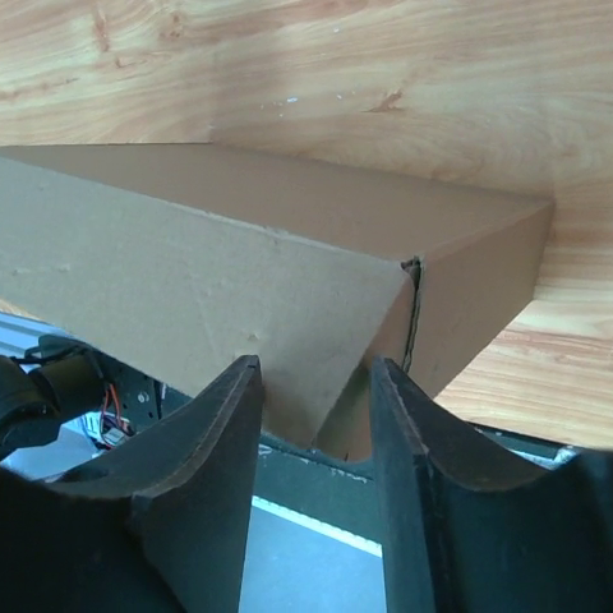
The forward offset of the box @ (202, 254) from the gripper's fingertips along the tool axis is 1.9 in.
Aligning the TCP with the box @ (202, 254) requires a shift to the left.
